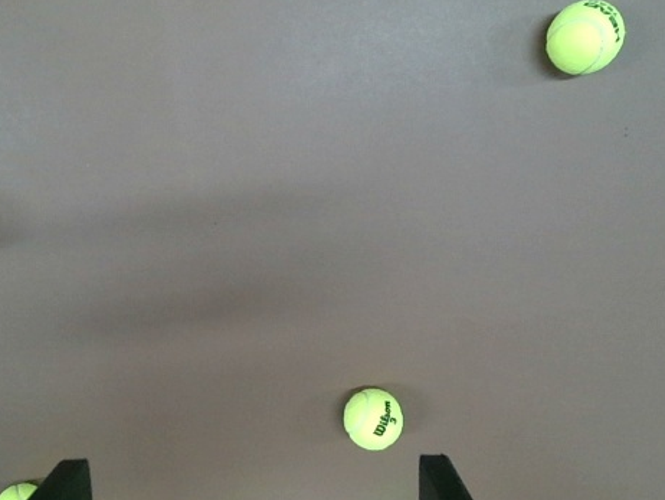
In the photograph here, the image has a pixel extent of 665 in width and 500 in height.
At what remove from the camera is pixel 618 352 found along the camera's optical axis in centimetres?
67.4

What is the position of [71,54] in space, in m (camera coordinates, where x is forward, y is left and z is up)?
(0.574, 0.277, 0.208)

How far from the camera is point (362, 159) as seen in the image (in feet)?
2.001

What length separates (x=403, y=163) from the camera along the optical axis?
0.613m

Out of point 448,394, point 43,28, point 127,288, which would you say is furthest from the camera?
point 448,394

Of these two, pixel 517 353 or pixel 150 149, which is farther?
pixel 517 353

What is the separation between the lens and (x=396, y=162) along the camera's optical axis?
61.2cm

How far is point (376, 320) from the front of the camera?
0.656 meters

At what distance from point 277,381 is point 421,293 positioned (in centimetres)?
20.3

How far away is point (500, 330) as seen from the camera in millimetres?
663

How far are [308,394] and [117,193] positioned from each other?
1.073ft

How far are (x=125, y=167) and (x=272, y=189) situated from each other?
16.5cm

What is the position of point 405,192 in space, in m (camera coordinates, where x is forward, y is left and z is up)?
(0.620, -0.079, 0.063)

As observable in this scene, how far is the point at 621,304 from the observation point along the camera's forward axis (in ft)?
2.161

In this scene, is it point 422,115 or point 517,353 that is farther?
point 517,353

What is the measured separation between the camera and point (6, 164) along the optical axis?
60.0 cm

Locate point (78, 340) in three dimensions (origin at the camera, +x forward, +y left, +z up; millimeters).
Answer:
(653, 309, -110)

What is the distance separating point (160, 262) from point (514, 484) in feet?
1.711

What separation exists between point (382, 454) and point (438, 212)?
31.2cm

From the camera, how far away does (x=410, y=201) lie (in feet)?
2.043

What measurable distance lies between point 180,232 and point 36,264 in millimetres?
178

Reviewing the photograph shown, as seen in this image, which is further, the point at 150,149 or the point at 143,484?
the point at 143,484

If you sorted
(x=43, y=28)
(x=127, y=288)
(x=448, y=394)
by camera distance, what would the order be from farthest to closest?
1. (x=448, y=394)
2. (x=127, y=288)
3. (x=43, y=28)
